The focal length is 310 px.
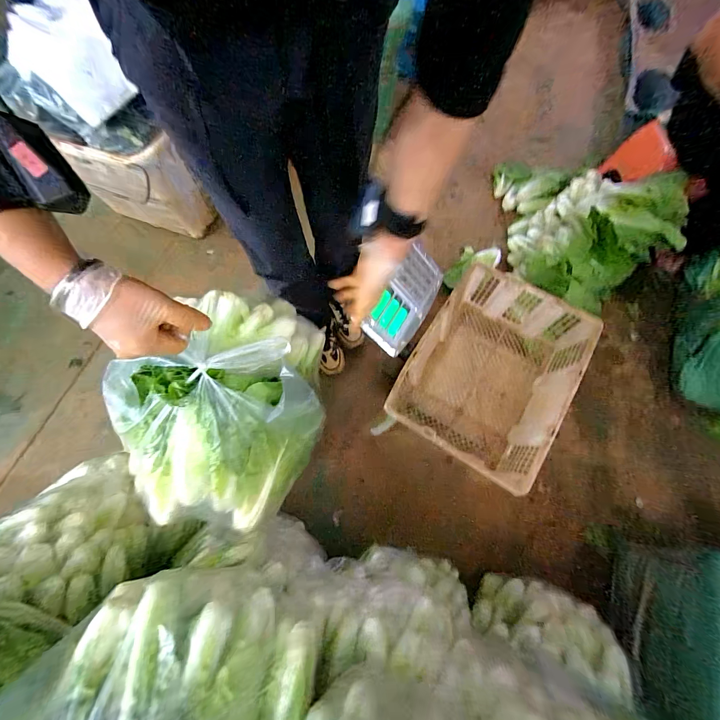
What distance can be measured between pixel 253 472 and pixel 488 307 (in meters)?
0.722

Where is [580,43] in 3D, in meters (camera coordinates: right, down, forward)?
(0.830, -1.192, 1.185)

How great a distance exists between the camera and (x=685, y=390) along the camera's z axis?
895 mm

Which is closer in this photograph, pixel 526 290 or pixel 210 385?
pixel 210 385

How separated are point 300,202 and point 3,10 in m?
0.882

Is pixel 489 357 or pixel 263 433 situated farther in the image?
pixel 489 357

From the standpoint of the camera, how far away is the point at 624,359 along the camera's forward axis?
43.74 inches

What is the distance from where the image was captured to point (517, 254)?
1.077 meters

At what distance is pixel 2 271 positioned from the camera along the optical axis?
105.5cm

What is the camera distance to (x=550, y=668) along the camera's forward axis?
59.3 centimetres

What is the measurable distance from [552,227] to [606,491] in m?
0.817

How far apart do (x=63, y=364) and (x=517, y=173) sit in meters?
1.733

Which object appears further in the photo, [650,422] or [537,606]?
[650,422]

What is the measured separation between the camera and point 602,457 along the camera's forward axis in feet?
3.342

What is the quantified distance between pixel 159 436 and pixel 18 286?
1063 millimetres

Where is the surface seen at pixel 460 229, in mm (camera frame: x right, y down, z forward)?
(378, -492, 1189)

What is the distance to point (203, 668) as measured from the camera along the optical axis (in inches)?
15.17

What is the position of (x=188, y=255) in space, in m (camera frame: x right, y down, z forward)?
(-0.668, -0.409, 1.228)

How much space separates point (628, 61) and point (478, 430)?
1555mm

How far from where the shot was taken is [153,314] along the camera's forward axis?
28.8cm

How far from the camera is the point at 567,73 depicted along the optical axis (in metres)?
1.192

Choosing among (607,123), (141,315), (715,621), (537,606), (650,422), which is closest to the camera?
(141,315)

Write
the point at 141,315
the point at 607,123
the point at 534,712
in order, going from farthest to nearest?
the point at 607,123
the point at 534,712
the point at 141,315
